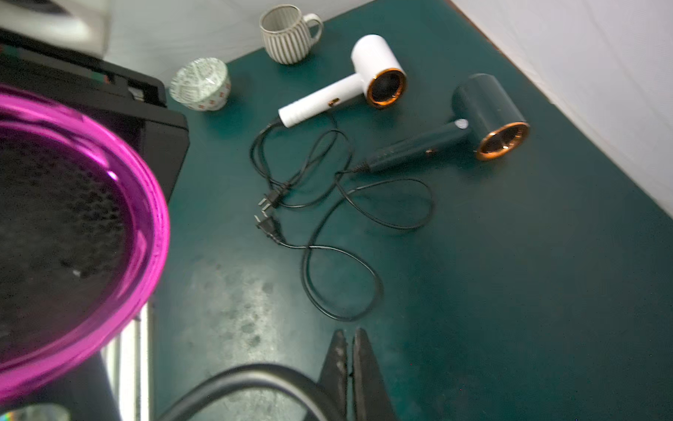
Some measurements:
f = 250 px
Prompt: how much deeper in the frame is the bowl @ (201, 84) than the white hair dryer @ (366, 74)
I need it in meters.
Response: 0.119 m

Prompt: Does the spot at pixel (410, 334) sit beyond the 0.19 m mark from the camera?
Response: Yes

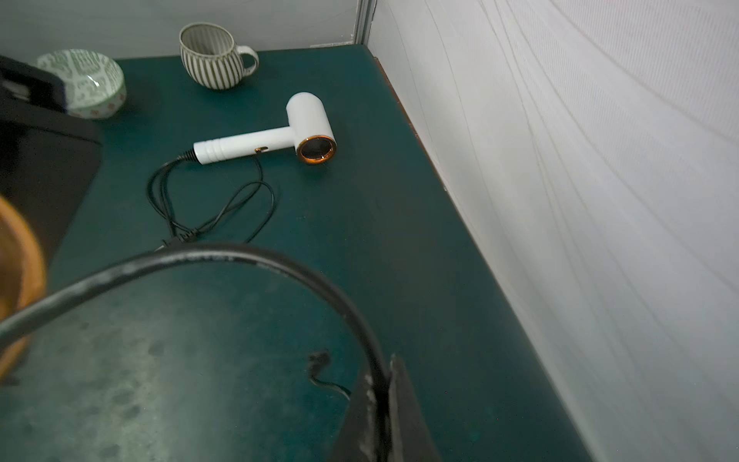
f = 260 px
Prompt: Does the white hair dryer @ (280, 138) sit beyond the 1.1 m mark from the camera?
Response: No

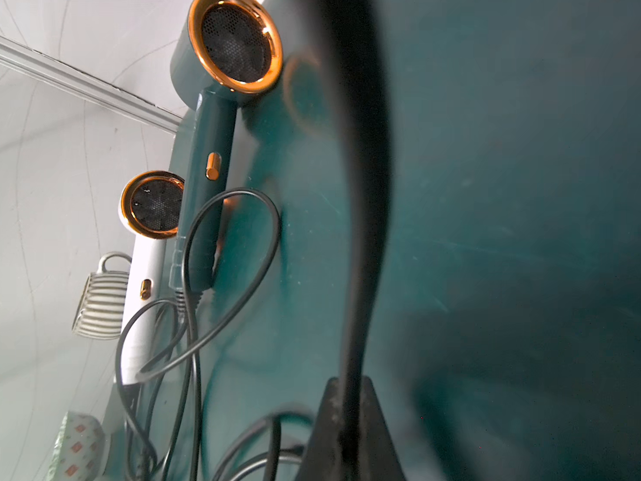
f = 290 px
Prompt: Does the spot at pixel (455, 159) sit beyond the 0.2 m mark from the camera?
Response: No

